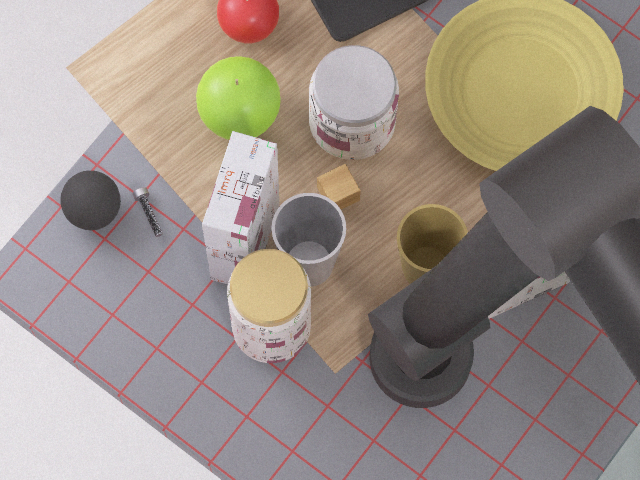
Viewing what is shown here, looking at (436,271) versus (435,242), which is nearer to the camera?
(436,271)

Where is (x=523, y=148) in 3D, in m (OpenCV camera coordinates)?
(0.197, -0.089, 1.892)

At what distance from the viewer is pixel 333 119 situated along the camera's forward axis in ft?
5.936

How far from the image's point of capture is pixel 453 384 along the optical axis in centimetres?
179.2

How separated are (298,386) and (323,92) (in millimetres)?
275

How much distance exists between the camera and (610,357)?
1.838 m

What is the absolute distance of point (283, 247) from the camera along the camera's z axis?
182.6 centimetres

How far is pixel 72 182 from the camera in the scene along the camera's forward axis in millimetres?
1834

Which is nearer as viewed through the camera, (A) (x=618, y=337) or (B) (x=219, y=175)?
(A) (x=618, y=337)

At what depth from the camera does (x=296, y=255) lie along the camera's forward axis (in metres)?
1.861

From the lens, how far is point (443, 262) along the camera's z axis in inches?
57.74

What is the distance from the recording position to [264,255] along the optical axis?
1720mm

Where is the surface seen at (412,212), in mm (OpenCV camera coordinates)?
(84, -25, 1780)

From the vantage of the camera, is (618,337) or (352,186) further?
(352,186)

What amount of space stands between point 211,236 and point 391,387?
22.4 centimetres

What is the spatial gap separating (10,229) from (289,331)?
102.2cm

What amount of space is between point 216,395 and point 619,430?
37.6cm
